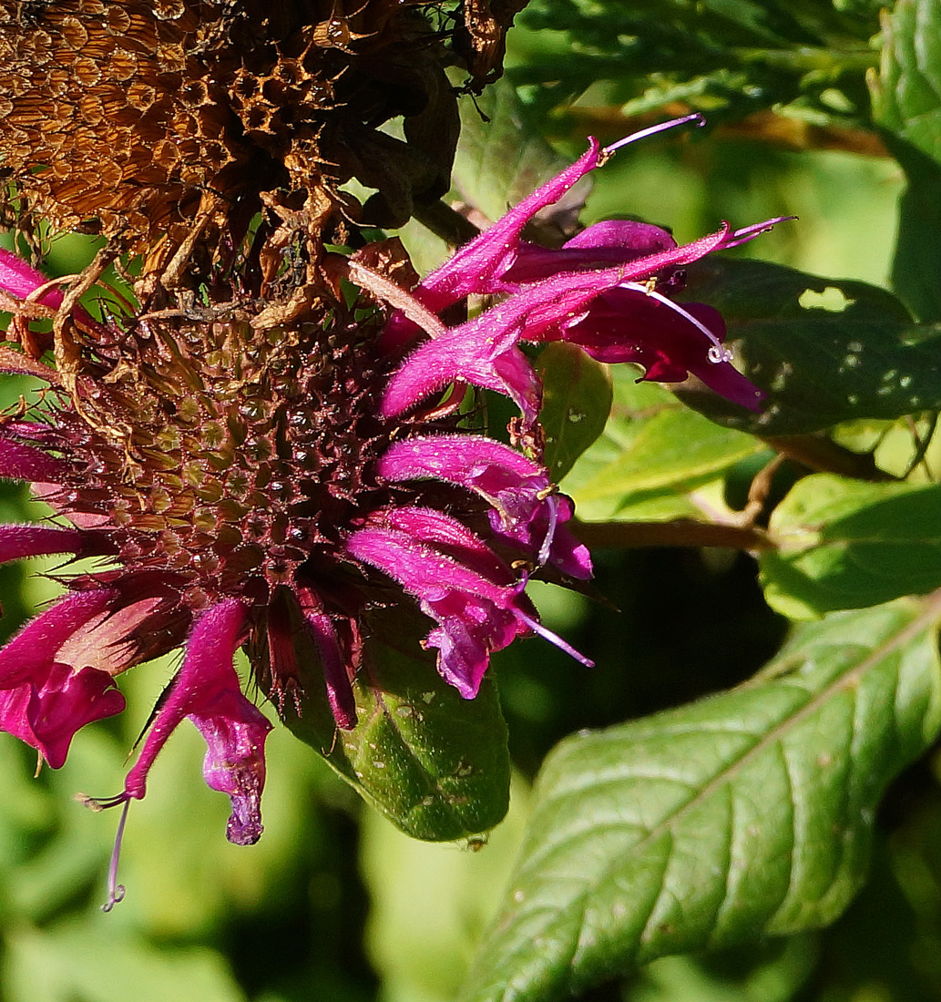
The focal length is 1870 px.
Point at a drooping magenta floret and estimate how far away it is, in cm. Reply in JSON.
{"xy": [452, 588], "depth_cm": 14.0}
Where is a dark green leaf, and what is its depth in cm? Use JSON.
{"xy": [411, 735], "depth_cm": 15.5}
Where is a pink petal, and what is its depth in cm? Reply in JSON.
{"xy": [214, 720], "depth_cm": 14.5}
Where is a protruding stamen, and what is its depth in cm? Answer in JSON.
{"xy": [113, 863], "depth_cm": 14.7}
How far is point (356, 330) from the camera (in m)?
0.15
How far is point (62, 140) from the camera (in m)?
0.14
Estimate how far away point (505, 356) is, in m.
0.14
